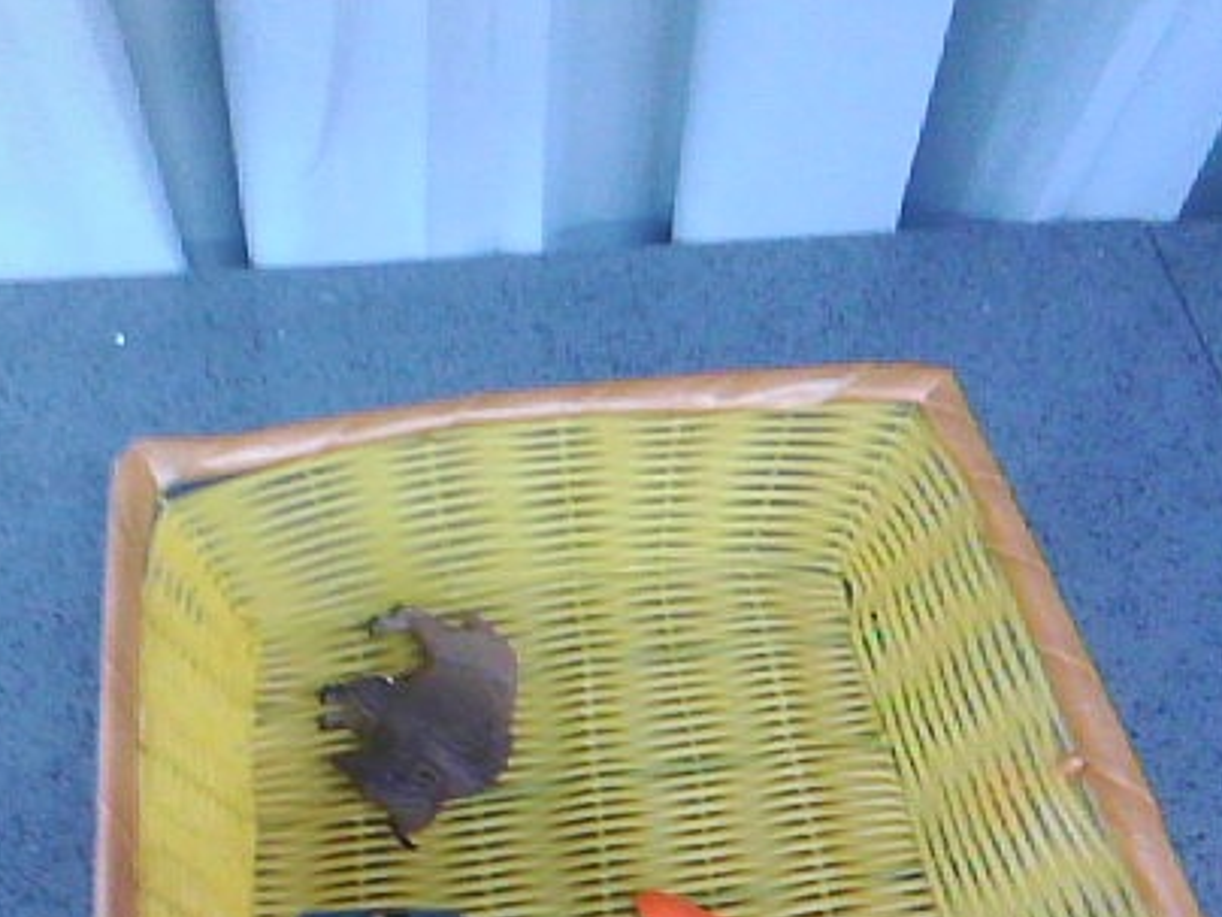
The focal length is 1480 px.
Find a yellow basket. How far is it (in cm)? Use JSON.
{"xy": [815, 709], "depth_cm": 48.8}
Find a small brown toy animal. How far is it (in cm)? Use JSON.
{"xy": [437, 724], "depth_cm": 47.1}
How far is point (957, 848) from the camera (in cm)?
44.6
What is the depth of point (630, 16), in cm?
54.1
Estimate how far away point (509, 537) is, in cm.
49.8
